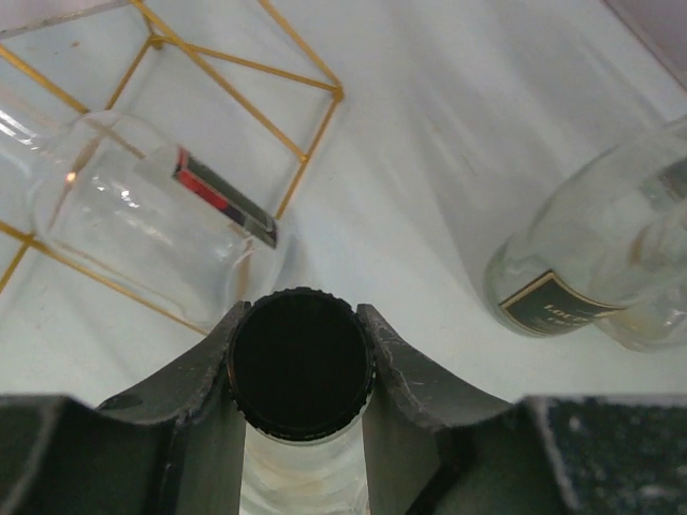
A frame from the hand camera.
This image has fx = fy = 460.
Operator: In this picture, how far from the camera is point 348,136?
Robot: Estimated at 17.0 inches.
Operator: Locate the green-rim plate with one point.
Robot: I don't see a green-rim plate.
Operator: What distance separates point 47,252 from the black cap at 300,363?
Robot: Close to 14.2 inches.
